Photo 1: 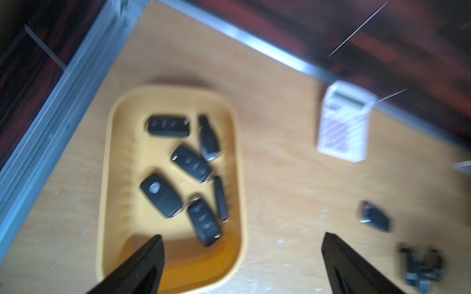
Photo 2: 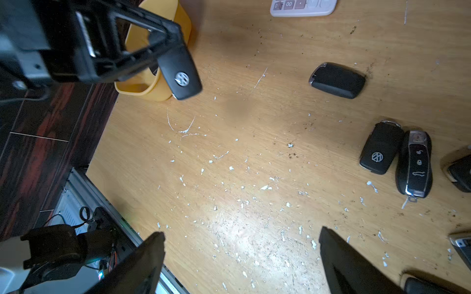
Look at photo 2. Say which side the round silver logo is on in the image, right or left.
right
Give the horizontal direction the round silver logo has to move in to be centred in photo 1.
right
